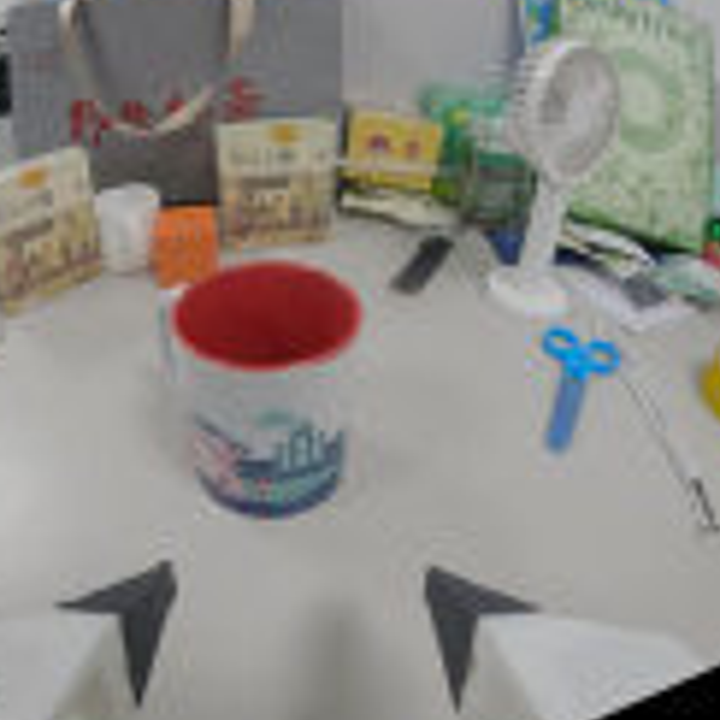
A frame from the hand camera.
**Question:** Estimate depth: the surface at (262,604). (Unit: centimeters) A rough figure will do.
**Answer:** Looks like 20 centimetres.

**Question:** Quick one: depth of the surface at (652,681) in centimeters? A rough figure will do.
**Answer:** Approximately 6 centimetres.

**Question:** How far does the camera sit from the surface at (616,622) in centimeters? A rough figure will do.
**Answer:** Approximately 20 centimetres.

**Question:** camera to the surface at (404,563) distance pls
(Unit: centimeters) A rough figure will do.
**Answer:** 22 centimetres or so.

